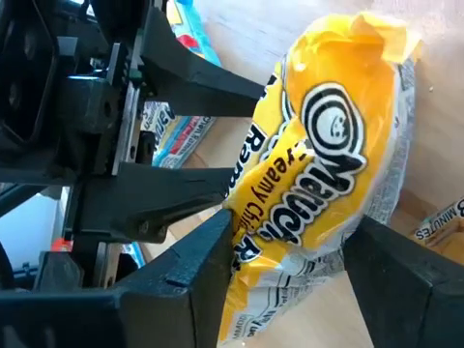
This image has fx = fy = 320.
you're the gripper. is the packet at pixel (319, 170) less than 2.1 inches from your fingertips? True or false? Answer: true
